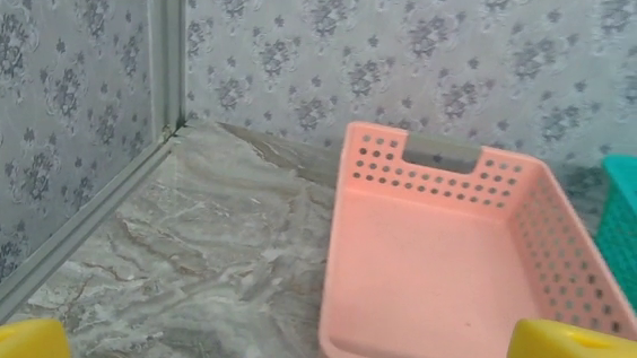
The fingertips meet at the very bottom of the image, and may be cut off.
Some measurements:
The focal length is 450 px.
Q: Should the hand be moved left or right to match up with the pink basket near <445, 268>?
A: Right.
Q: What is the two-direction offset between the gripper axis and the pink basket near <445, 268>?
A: 6.1 inches right, 7.5 inches down.
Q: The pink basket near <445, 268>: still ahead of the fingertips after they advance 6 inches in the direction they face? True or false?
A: True.
